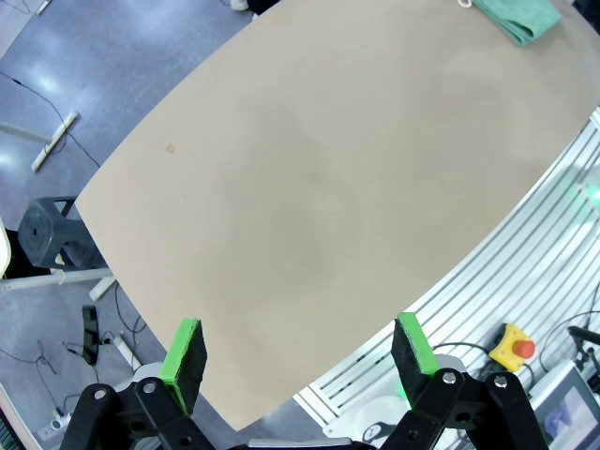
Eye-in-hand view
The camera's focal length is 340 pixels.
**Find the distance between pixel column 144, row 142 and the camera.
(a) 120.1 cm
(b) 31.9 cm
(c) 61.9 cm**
(c)

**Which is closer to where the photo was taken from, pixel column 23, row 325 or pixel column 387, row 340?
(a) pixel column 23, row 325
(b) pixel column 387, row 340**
(b)

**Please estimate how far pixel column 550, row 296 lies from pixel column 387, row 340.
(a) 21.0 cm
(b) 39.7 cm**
(b)

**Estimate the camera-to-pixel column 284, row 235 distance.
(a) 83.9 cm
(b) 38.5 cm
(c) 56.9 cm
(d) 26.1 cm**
(c)

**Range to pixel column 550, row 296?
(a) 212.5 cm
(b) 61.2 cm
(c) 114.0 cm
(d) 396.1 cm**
(b)

